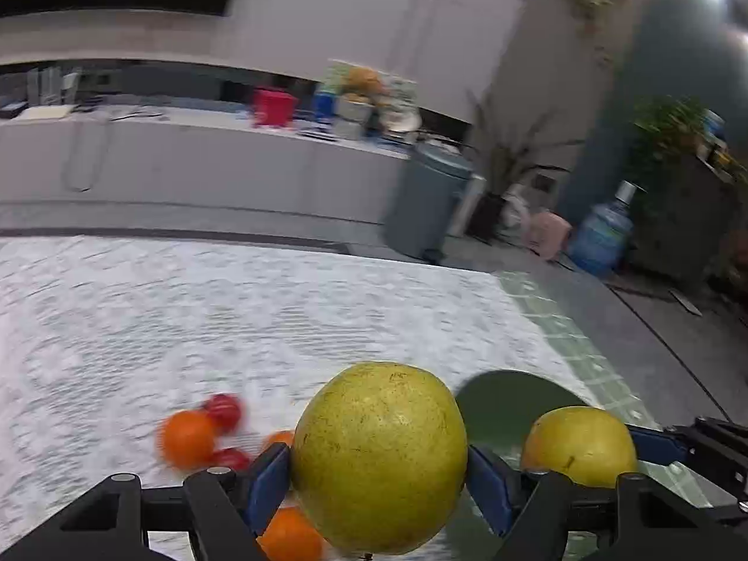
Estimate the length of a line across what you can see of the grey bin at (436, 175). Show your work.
Physical size ≈ 23.0 cm
Edges: (397, 190), (454, 211)
Size in the image = √((454 - 397)² + (211 - 190)²) = 61 px
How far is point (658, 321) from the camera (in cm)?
221.2
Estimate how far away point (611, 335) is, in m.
1.78
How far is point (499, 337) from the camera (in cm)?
58.1
